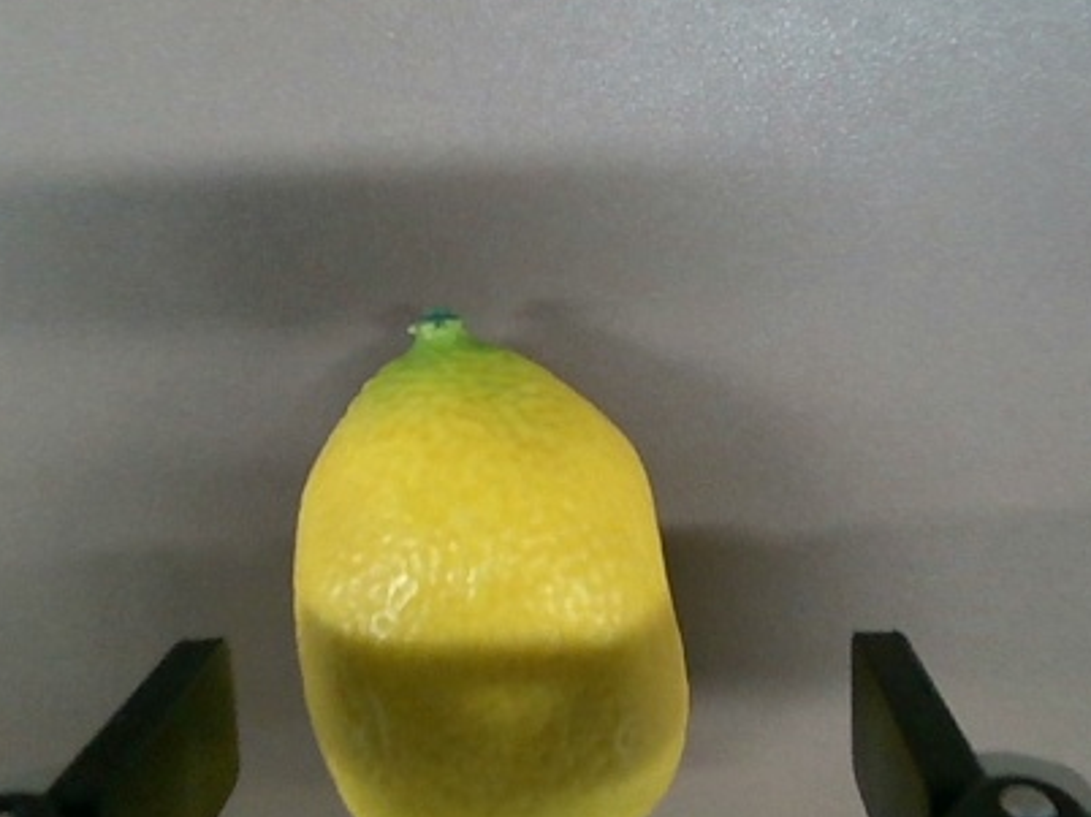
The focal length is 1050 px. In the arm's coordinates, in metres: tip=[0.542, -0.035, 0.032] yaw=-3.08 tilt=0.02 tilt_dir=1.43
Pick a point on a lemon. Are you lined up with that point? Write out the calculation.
Lemon: pixel (484, 609)
Going straight down, the gripper lands at: (545, 649)
Error right in the image ≈ -0.007 m
Error up in the image ≈ 0.013 m
Image right, in the arm's axes = (cos(yaw), sin(yaw)) = (cos(-3.08), sin(-3.08)) = (-0.998, -0.062)
Image up, in the arm's axes = (-sin(yaw), cos(yaw)) = (0.062, -0.998)
Move = error right × image right + error up × image up = -0.007 × (-0.998, -0.062) + 0.013 × (0.062, -0.998) = (0.008, -0.013) m
Target = tip + move = (0.542, -0.035) + (0.008, -0.013) = (0.550, -0.048) m
Distance to move = √(0.008² + (-0.013)²) = 0.015 m
Lined up (within 0.02 m)? 0.015 < 0.02, so yes
